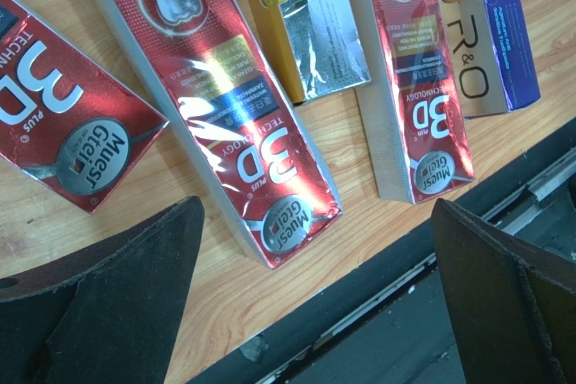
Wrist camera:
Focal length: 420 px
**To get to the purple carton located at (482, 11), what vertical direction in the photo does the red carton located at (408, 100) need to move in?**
up

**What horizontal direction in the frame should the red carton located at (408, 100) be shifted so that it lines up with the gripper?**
left

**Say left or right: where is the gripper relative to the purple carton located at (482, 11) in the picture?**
left

